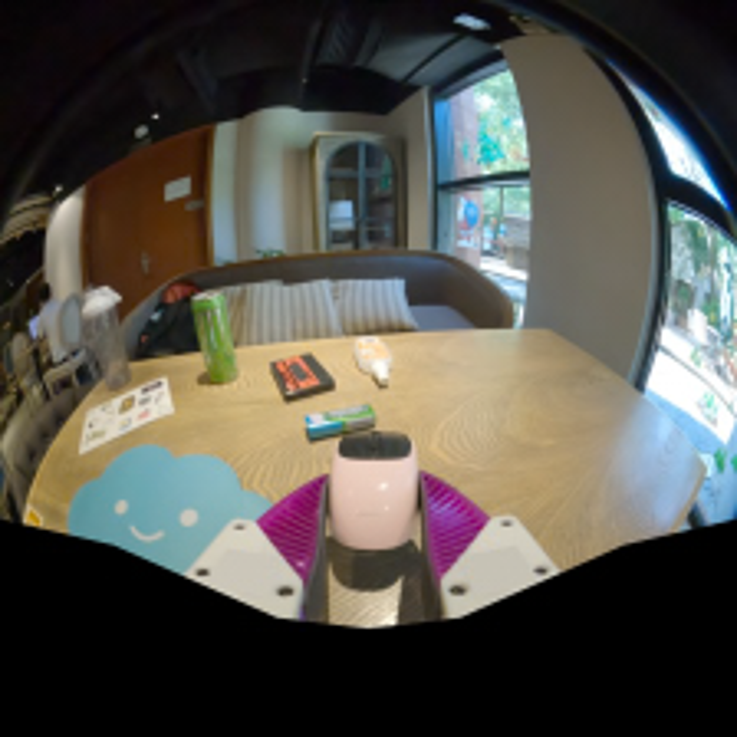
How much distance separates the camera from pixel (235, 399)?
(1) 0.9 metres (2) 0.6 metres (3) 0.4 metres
(3) 0.4 metres

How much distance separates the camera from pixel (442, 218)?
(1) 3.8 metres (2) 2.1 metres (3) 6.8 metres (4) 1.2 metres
(2) 2.1 metres

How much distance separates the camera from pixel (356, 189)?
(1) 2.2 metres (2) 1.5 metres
(1) 2.2 metres

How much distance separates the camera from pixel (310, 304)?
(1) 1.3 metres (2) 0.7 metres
(1) 1.3 metres

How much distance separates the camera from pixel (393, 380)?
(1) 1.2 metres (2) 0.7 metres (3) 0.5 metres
(3) 0.5 metres

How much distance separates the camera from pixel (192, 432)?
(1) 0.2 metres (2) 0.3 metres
(2) 0.3 metres

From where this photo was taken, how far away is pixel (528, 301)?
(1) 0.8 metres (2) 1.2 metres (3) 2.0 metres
(2) 1.2 metres

